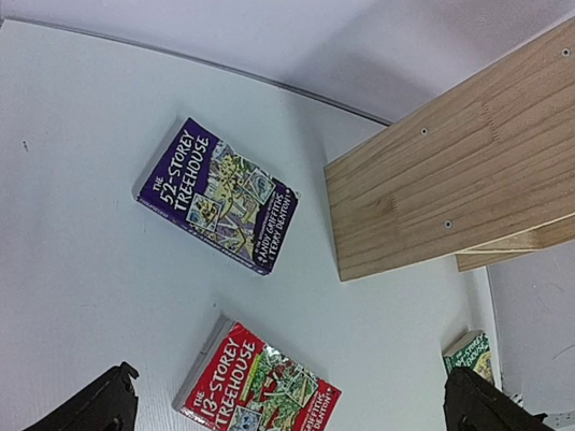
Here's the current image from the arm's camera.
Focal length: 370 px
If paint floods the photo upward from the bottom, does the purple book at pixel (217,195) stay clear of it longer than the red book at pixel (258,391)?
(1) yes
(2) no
(1)
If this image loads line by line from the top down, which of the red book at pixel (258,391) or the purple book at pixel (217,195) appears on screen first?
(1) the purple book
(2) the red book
(1)
